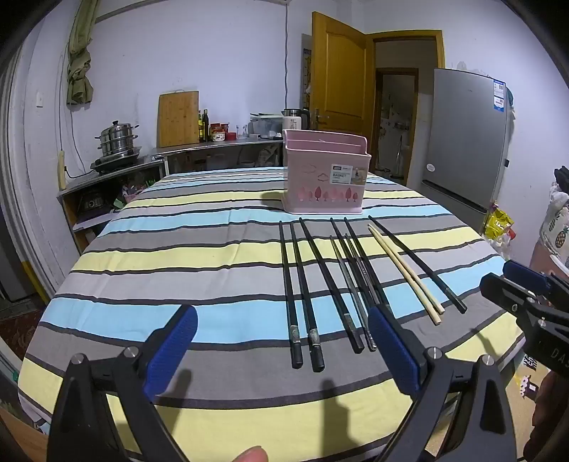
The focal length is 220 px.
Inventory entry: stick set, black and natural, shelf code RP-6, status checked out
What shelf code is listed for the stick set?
The stick set's shelf code is RP-6.
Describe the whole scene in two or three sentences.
A round table with a blue, yellow and gray striped cover fills most of a white-walled room, with a row of mostly black sticks and a pink bin on it. Behind it are a counter with a metal pot and a cutting board, an open wooden door, and a tall gray refrigerator on the right. Dark gripper fingers, some with blue pads, reach in from the bottom and right edges.
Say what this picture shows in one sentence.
A gripper's view of a large round table with a striped cover, with several dark and light sticks laid out on it and a pink bin standing behind them.
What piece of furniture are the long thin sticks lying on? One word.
Table
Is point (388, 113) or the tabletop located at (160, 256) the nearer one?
The tabletop located at (160, 256)
